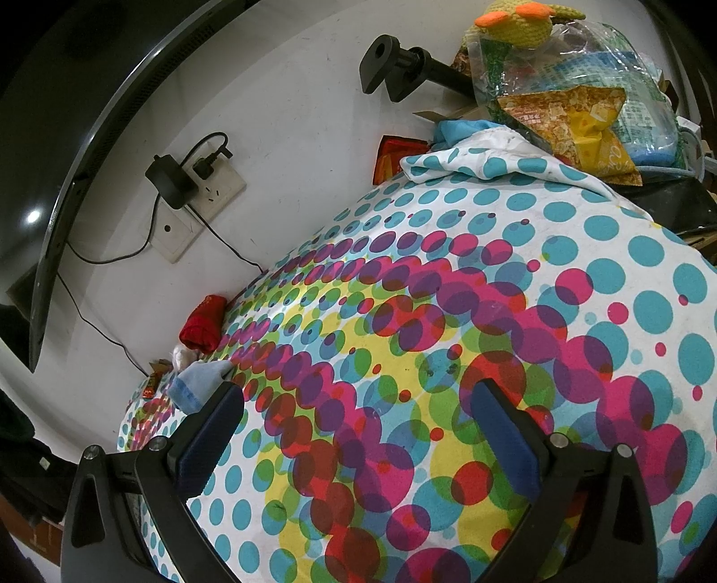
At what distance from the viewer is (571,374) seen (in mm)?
90

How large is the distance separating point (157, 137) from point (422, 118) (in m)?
0.365

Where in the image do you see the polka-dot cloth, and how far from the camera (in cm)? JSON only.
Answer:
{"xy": [493, 314], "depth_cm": 13.6}

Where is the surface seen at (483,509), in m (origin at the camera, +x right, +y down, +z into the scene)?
(0.050, 0.081, 0.079)

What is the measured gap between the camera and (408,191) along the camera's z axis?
0.289 meters

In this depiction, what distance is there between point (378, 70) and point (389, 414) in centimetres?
30.8

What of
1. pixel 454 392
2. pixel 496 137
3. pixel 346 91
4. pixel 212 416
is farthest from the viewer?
pixel 346 91

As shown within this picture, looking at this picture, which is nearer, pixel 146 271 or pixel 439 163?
pixel 439 163

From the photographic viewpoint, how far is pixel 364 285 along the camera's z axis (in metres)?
0.225

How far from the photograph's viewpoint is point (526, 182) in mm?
180

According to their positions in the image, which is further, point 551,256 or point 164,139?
point 164,139

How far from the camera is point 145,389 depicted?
417mm

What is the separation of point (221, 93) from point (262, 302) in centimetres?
28.4

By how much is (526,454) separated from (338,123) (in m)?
0.372

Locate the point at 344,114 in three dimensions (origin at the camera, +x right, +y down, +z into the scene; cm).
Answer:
(-1.5, -24.4, 29.3)

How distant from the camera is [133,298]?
369 mm

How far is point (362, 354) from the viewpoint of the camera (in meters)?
0.178

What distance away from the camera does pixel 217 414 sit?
0.082m
